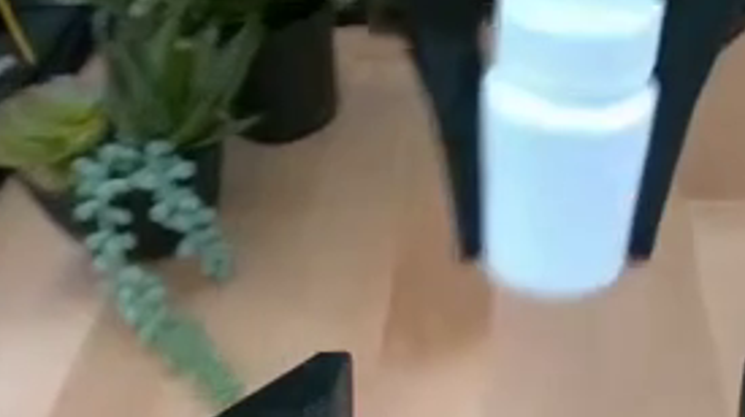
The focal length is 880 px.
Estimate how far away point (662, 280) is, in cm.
39.8
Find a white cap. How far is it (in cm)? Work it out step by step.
Position in the image: (575, 12)
Edges: (494, 28), (659, 39)
Apparent size = √((659 − 494)² + (39 − 28)²) = 165 px
Actual size ≈ 3.6 cm
Depth = focal length × actual size / apparent size = 880 × 3.6 / 165 = 19.2 cm
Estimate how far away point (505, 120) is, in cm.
20.1
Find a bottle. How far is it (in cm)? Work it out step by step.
Position in the image: (570, 82)
Edges: (481, 124), (648, 139)
Apparent size = √((648 − 481)² + (139 − 124)²) = 168 px
Actual size ≈ 3.9 cm
Depth = focal length × actual size / apparent size = 880 × 3.9 / 168 = 20.4 cm
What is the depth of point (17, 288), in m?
0.439
